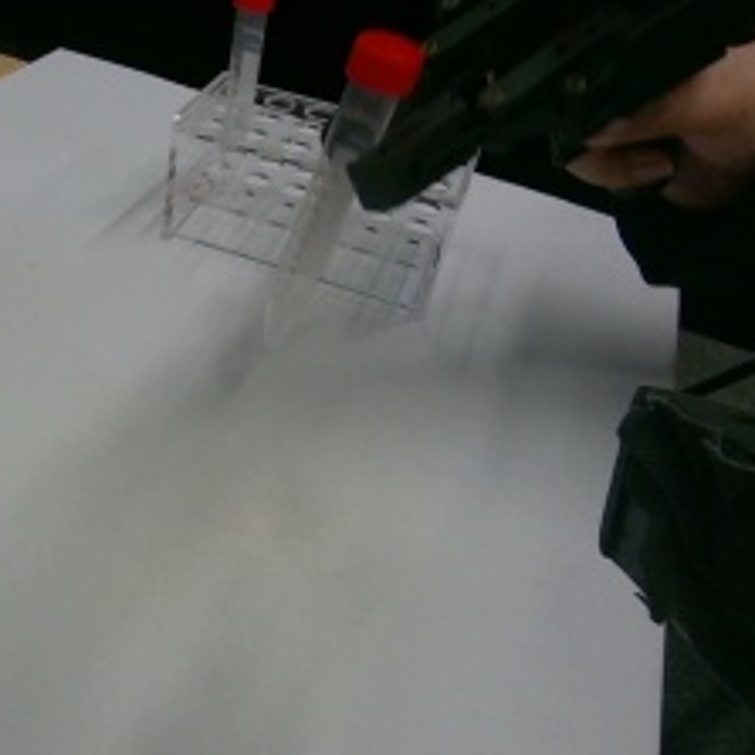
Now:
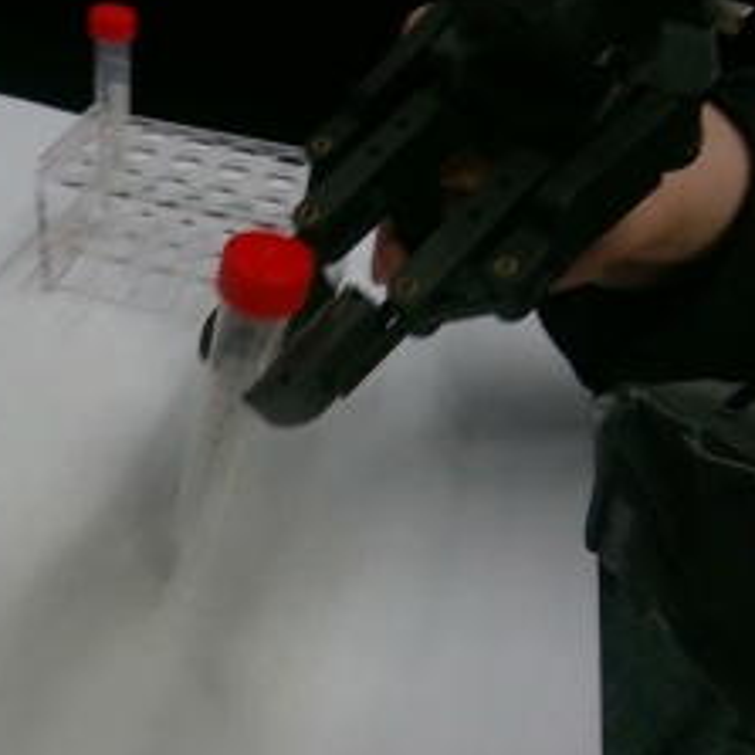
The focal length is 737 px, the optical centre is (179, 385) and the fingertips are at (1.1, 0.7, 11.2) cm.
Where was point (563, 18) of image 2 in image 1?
out of view
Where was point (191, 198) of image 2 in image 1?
[312, 159]
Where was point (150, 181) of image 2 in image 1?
[275, 141]
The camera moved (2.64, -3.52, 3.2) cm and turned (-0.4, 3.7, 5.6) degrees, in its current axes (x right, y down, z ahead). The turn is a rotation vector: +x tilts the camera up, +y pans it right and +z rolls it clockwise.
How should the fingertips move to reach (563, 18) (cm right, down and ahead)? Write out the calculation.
Same point in image 1: out of view, so can't triangulate
Depth by eye ≈ 14.8 cm
Right of the camera ≈ 7.8 cm
Down from the camera ≈ -7.5 cm
Offset = (right, down, depth) - fingertips = (7.8, -7.5, 14.8) - (1.1, 0.7, 11.2) = (6.7, -8.2, 3.6) cm
Between the fingers? no
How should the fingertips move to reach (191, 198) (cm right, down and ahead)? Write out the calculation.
Same point in image 1: (312, 159)
Lens distortion: small
With the camera's turn undone = (312, 159) rotated by (0.4, -3.7, -5.6) degrees = (241, 146)
Shift in y = 146 - 198 = -52 px
Pixels from centre = 146 - 385 = -239 px
Depth = (focal length · move down - pixels from centre · move ahead) / shift = (737 · (-3.52) - (-239) · 3.2) / (-52) = (-2594.24 - (-764.8)) / (-52) = -1829.44 / (-52) = 35.2 cm
Right of the camera = (x - centre x) · depth / focal length = (191 - 179) · 35.2 / 737 = 0.6 cm
Down from the camera = (y - centre y) · depth / focal length = (198 - 385) · 35.2 / 737 = -8.9 cm
Offset = (right, down, depth) - fingertips = (0.6, -8.9, 35.2) - (1.1, 0.7, 11.2) = (-0.5, -9.6, 24.0) cm
Between the fingers? no
